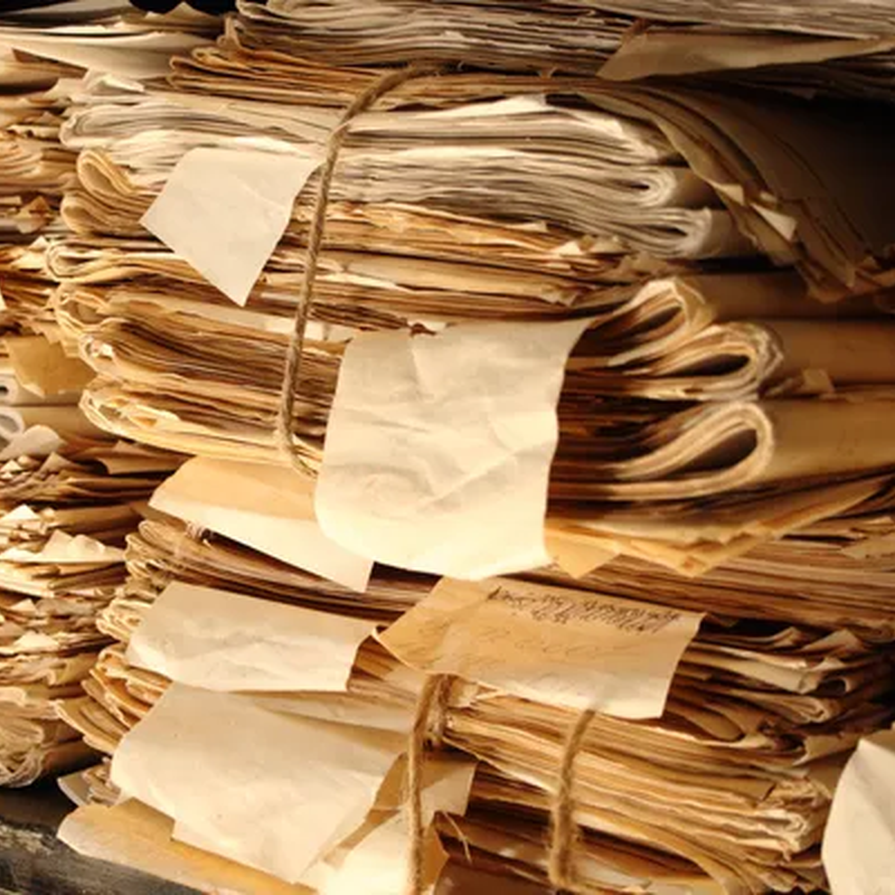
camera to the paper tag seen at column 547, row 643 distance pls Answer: 103.0 cm.
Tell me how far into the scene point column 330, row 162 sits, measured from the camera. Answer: 104.4 cm.
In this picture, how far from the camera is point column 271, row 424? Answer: 108.5 cm.
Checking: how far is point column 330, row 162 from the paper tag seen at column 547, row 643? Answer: 22.6 cm.
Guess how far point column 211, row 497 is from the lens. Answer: 114.0 cm.
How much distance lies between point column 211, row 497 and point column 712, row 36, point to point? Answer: 31.9 cm.
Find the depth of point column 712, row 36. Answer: 99.0 cm.
